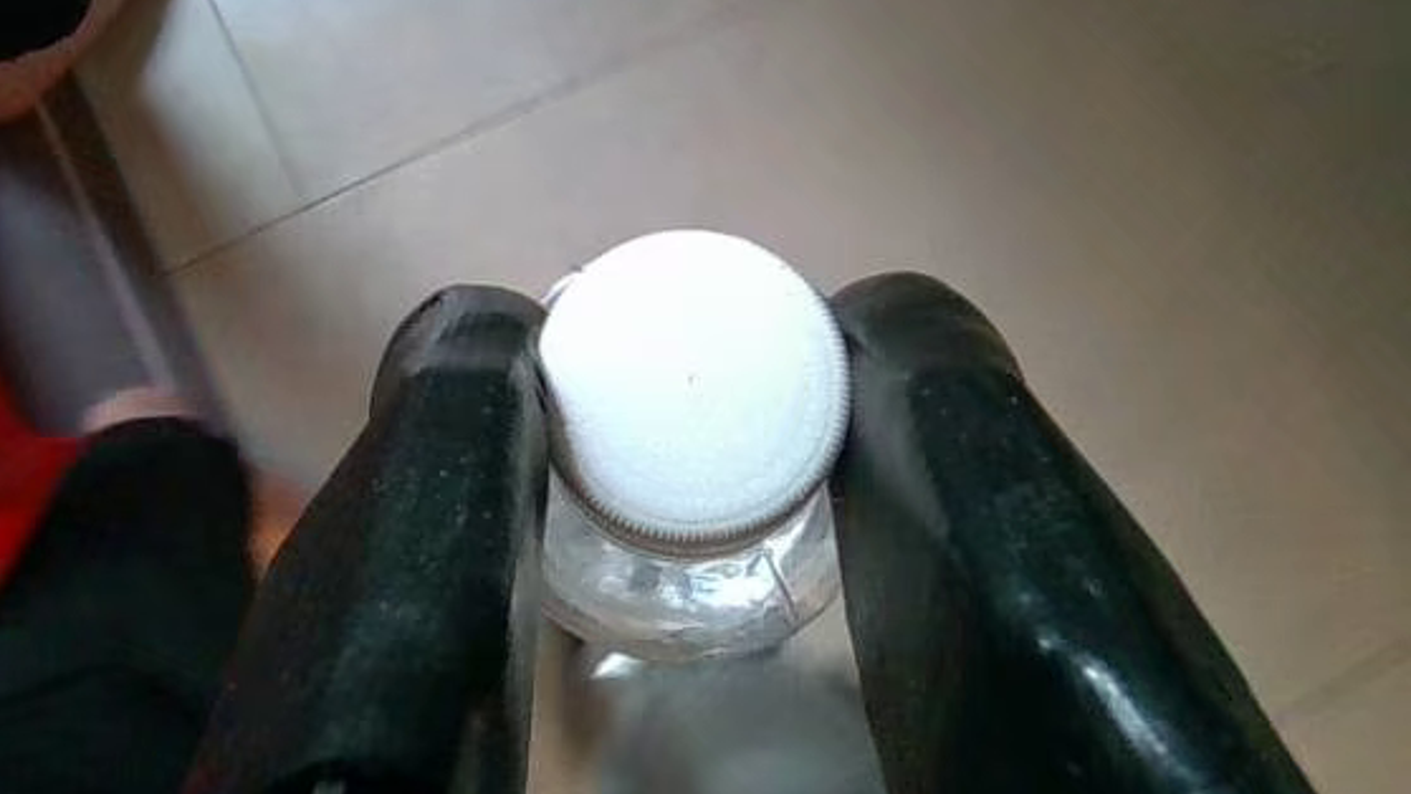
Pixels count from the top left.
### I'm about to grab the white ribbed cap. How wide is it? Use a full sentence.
The span of the white ribbed cap from edge to edge is 0.025 meters.

